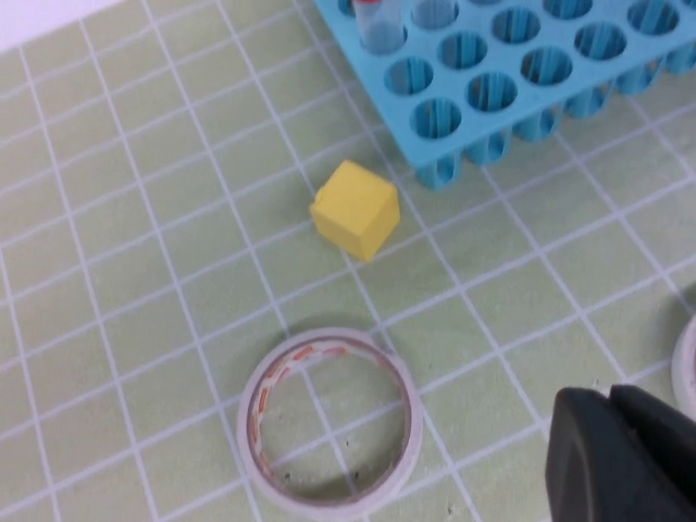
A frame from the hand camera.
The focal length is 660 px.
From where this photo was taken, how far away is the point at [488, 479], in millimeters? about 322 millimeters
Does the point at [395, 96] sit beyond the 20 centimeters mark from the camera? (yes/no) yes
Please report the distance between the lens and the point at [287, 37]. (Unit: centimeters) about 47.2 centimeters
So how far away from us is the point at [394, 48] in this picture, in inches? about 15.2 inches
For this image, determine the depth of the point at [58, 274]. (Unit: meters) about 0.411 meters
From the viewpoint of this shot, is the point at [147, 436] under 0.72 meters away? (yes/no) yes
